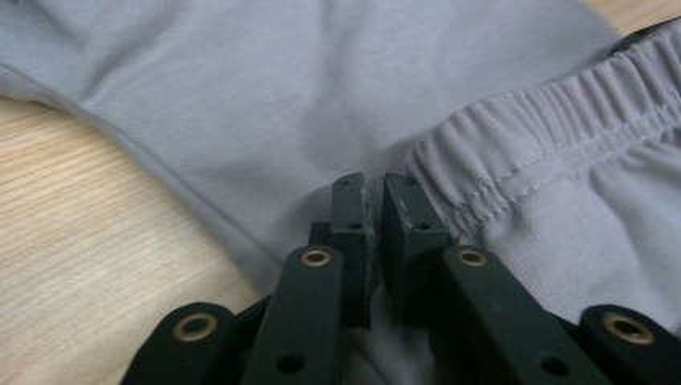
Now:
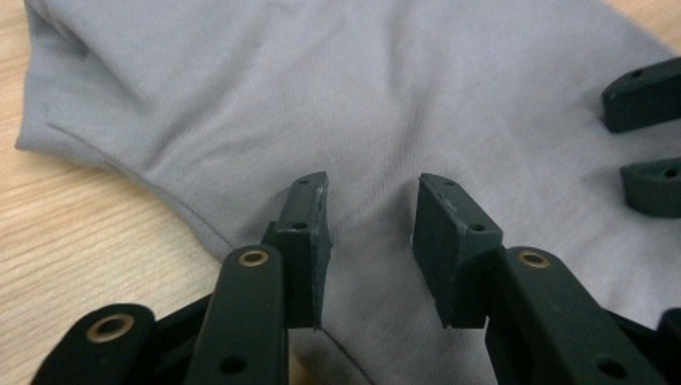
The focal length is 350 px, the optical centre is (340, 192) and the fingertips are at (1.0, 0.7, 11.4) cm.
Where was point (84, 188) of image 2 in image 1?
[37, 134]
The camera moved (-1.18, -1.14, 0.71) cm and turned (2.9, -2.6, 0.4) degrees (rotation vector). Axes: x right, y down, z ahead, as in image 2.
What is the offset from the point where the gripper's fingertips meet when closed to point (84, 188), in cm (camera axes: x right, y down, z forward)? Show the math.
Same point in image 1: (37, 134)
Lens distortion: small
Corrected for the turn = (37, 134) rotated by (-2.9, 2.6, -0.4) degrees = (65, 156)
Shift in y = 156 - 188 = -32 px
Pixels from centre = 156 - 192 = -36 px
Depth = (focal length * move down - pixels from centre * move ahead) / shift = (350 * (-1.14) - (-36) * 0.71) / (-32) = (-399 - (-25.56)) / (-32) = -373.44 / (-32) = 11.7 cm
Right of the camera ≈ -8.7 cm
Down from the camera ≈ -0.2 cm
Offset = (right, down, depth) - fingertips = (-8.7, -0.2, 11.7) - (1.0, 0.7, 11.4) = (-9.7, -0.9, 0.3) cm
Between the fingers? no
